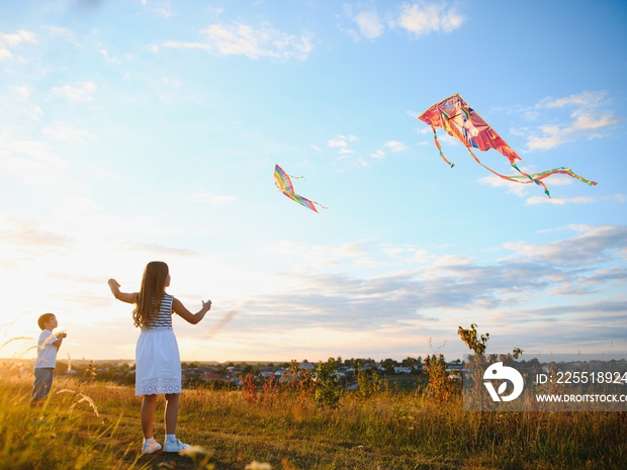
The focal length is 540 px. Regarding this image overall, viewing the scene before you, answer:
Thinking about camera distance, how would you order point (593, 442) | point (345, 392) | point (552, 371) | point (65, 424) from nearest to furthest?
point (65, 424), point (593, 442), point (552, 371), point (345, 392)

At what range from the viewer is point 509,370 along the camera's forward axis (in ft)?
29.3

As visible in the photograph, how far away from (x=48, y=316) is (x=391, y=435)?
5.63 metres

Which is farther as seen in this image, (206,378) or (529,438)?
(206,378)

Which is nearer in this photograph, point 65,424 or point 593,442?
point 65,424

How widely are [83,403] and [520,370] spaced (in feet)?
29.7

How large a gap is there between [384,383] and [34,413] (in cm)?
803

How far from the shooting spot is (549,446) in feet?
24.0

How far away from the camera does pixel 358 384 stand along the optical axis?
36.7 ft

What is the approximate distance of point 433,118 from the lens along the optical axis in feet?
30.6

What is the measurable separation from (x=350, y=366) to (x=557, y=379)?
9607mm

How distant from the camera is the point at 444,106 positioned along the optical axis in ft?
30.5

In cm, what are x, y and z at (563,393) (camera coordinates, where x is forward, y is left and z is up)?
(834, -381, -242)

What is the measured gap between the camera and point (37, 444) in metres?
3.45

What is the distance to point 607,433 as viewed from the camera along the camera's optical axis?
7.47 m

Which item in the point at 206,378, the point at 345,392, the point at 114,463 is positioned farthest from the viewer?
the point at 206,378

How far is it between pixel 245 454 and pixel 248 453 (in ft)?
0.32

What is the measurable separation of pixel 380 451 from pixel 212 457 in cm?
257

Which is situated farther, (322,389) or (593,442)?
(322,389)

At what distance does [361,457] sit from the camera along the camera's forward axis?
6.76 metres

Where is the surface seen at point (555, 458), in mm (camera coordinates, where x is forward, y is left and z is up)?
(6918, -3061, -2827)

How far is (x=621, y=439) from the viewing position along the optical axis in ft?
24.0

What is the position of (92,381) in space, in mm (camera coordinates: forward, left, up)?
(17306, 7105, -4715)
